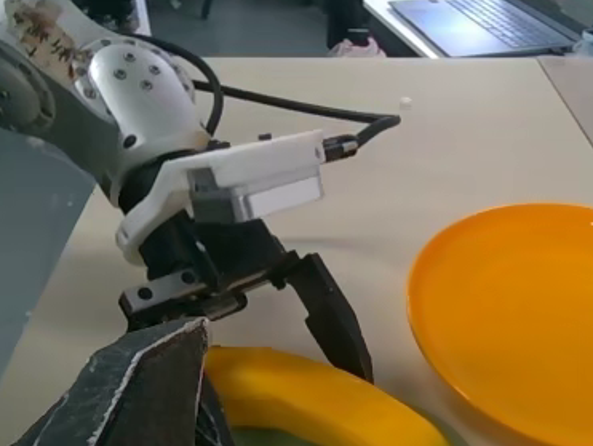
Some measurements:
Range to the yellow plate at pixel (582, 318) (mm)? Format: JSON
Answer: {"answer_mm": 346}
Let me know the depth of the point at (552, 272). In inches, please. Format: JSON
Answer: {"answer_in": 14.9}
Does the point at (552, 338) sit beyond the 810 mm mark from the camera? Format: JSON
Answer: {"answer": false}
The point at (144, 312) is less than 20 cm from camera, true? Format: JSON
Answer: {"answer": false}
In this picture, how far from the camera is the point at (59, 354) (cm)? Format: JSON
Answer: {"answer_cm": 35.6}
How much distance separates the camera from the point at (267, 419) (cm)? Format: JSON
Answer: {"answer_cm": 28.7}
